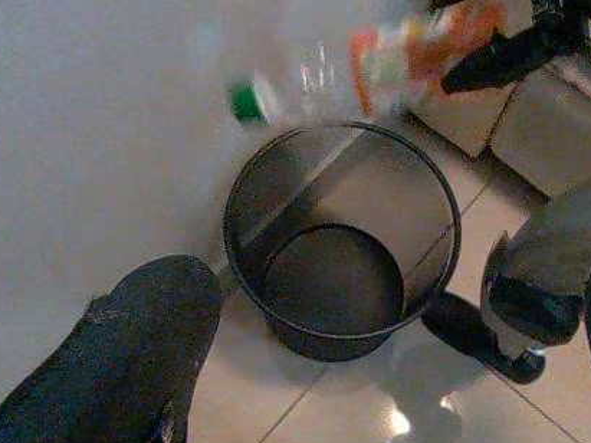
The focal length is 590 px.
I want to know how far point (x=414, y=353) is from the bottle at (x=361, y=58). Round it. Answer in a sentence.

They're about 56 centimetres apart.

Compare the depth of the bottle at (x=361, y=58) and point (x=414, y=353). Which is farther? Tell me briefly.

Farther: point (x=414, y=353)

Of the two, point (x=191, y=314) and point (x=409, y=371), which is closest to the camera? Answer in a sentence.

That's point (x=191, y=314).

I want the one farther from the camera, point (x=180, y=371) or point (x=22, y=291). Answer in a sentence.

The more distant is point (x=22, y=291).

Distance between point (x=191, y=314) and point (x=453, y=437) please
Round it. Tell me briefly.

About 78 centimetres, straight-line.

Point (x=453, y=437) vs point (x=491, y=161): is the first one nearer the camera? Reply YES or NO.

YES

Q: distance between point (x=22, y=291) and point (x=491, y=161)? Round it. Tell me briefly.

About 71 centimetres.

